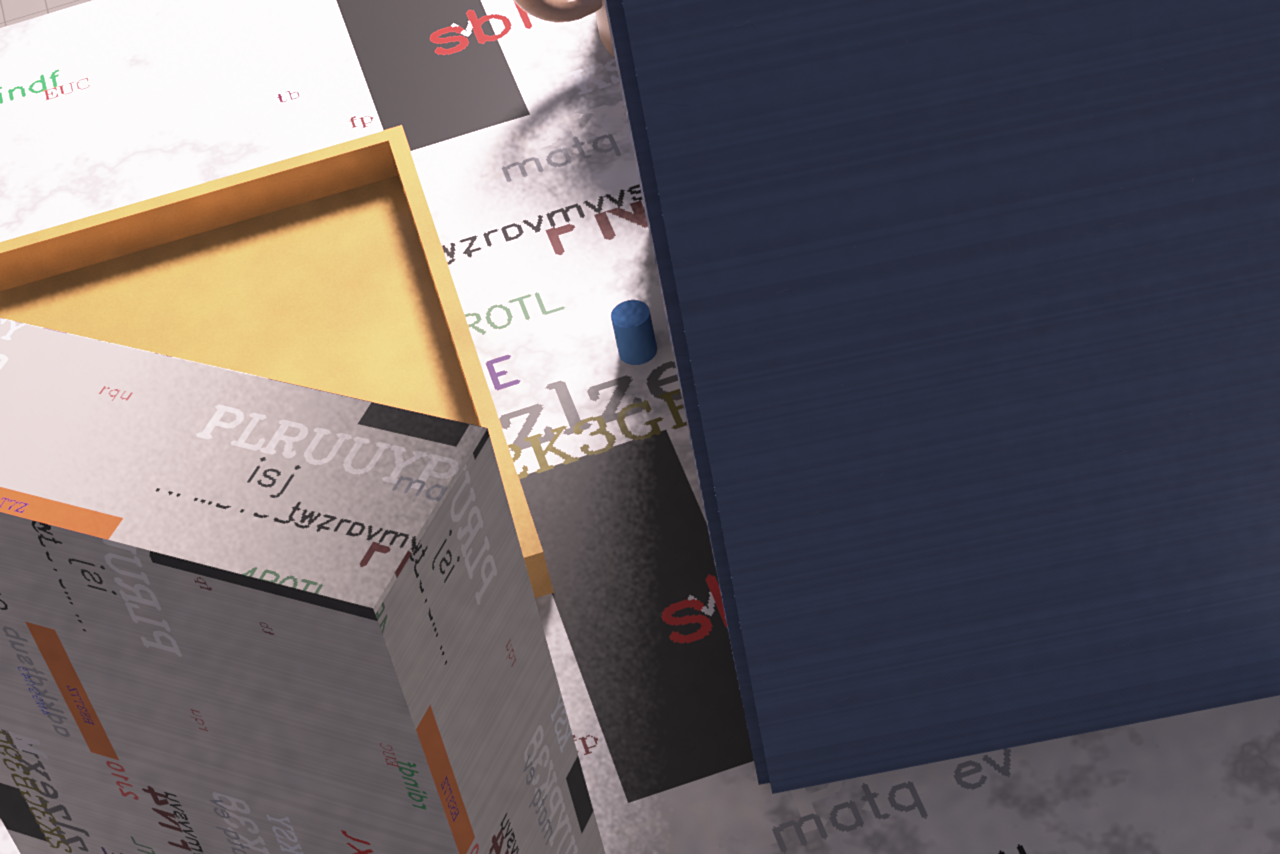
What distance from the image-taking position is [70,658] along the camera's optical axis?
2.191 ft

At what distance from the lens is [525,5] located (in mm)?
1017

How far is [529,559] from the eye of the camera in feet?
2.784

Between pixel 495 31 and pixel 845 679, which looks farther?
pixel 495 31

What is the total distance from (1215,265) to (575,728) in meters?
0.269

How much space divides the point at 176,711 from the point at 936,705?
0.764 ft

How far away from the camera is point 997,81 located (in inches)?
23.91

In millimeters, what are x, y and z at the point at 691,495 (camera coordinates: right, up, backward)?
(17, -23, -883)

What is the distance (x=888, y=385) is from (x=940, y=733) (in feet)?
0.501

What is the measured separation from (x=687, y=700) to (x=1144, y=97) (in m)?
0.284

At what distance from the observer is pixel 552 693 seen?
27.33 inches

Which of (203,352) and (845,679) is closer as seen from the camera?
(845,679)

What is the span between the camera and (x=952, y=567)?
0.730 metres

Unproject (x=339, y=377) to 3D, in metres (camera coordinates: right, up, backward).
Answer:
(-0.108, 0.018, -0.942)

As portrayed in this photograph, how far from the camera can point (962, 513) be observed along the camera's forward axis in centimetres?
71.5

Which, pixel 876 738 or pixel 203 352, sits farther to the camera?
pixel 203 352

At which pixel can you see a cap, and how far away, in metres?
[634, 332], 0.917 metres

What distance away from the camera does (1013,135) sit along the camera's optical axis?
620 mm
